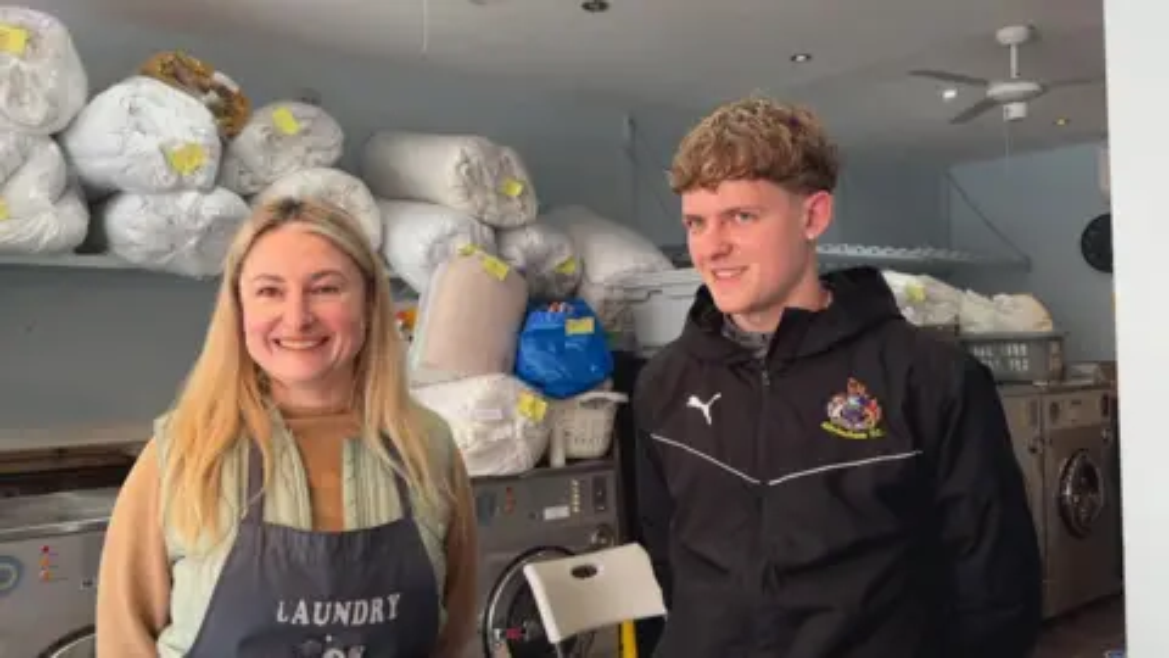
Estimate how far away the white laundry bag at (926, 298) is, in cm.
478.9
